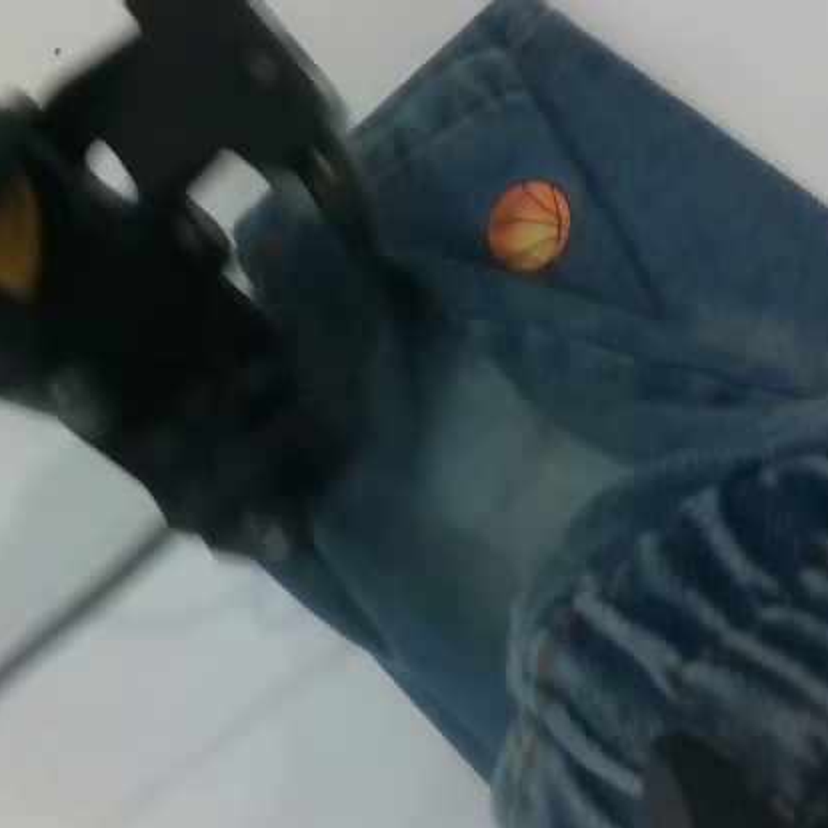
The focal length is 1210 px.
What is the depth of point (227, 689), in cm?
43.1
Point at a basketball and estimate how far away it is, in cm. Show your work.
Pixel: (529, 231)
Endpoints: (530, 183), (530, 271)
Size in pixels = 271 − 183 = 88 px
True size ≈ 3.0 cm
Depth = focal length × true size / size in pixels = 1210 × 3.0 / 88 = 41.2 cm
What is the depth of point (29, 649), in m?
0.473
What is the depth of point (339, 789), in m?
0.404
